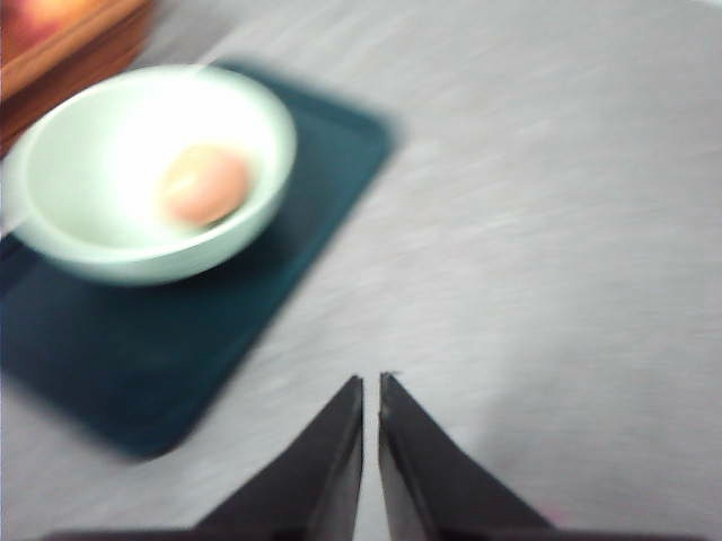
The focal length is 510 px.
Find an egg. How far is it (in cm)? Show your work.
Pixel: (207, 180)
Opposite edges: (160, 185), (249, 185)
Span in the image = 249 - 160 = 89 px
Physical span ≈ 4.9 cm
Depth = focal length · physical span / span in the image = 510 · 4.9 / 89 = 28.1 cm
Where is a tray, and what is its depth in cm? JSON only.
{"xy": [133, 361], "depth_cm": 26.0}
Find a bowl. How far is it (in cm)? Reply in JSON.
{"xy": [81, 174], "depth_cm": 28.3}
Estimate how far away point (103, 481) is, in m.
0.23
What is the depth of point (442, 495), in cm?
7.4
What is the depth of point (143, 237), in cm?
29.5
